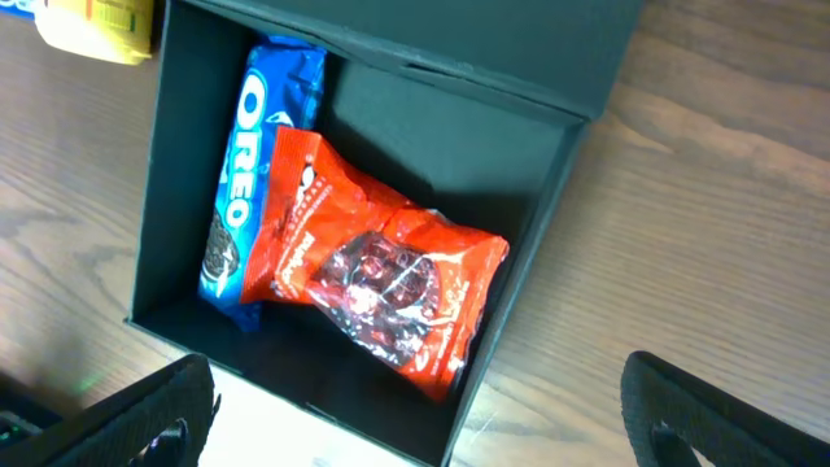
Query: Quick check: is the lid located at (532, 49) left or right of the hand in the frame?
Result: right
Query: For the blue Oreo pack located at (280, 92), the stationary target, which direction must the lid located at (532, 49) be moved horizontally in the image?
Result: left
